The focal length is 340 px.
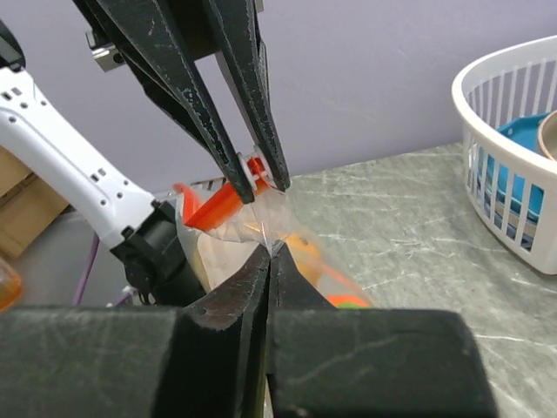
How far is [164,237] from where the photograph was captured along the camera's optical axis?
0.39 meters

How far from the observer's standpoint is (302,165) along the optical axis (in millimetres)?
692

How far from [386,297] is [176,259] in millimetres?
255

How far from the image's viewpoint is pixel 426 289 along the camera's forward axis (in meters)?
0.41

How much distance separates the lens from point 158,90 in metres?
0.15

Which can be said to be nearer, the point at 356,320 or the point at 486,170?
the point at 356,320

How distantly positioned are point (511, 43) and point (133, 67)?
0.64 metres

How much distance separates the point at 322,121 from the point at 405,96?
15.4cm

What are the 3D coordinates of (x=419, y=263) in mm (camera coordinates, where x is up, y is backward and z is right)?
(-73, -443, 174)

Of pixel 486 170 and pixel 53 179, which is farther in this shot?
pixel 486 170

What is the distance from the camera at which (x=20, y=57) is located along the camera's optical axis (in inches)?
13.07

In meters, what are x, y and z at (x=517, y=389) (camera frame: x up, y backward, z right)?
(-0.168, -0.311, 0.214)

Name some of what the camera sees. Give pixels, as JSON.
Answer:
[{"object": "orange-red zip strip", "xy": [213, 205]}]

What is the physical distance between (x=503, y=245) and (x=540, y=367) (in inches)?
6.26

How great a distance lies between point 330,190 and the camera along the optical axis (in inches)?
23.86

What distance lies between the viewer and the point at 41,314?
1.33 inches

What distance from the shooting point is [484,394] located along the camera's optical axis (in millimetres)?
29
